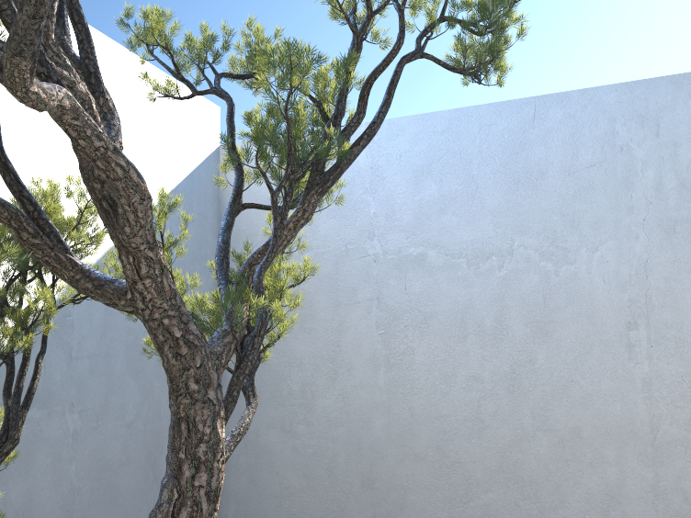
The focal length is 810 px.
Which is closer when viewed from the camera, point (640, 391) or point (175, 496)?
point (175, 496)

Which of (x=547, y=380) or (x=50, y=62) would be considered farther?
(x=547, y=380)

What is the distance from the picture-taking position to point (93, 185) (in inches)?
68.1

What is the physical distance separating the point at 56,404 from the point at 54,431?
124 millimetres

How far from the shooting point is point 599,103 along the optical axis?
4.41 m

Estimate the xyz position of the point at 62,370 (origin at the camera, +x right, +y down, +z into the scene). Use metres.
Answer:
(-1.34, 0.53, 3.81)

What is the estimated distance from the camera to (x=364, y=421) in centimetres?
462

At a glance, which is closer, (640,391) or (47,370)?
(47,370)

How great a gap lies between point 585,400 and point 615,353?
287 mm

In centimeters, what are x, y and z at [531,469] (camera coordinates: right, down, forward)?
(98, 111, 421)

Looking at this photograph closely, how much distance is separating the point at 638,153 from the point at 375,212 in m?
1.46

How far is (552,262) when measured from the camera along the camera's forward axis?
14.3 feet

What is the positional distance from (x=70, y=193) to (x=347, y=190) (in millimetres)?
2356

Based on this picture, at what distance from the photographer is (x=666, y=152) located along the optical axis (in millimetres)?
4226

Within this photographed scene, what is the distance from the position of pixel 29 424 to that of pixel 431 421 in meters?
2.10

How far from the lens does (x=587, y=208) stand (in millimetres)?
4333

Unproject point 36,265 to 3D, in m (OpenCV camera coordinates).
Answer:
(-0.99, 0.02, 2.62)

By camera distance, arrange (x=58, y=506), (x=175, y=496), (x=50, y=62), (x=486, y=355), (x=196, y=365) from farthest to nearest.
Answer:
(x=486, y=355), (x=58, y=506), (x=196, y=365), (x=175, y=496), (x=50, y=62)

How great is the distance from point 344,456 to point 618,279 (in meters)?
1.81

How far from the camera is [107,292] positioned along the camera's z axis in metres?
1.83

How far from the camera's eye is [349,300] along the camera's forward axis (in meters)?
4.79

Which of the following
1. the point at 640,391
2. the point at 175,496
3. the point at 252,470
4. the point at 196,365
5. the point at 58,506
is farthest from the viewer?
the point at 252,470

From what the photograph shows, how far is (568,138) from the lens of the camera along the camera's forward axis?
175 inches
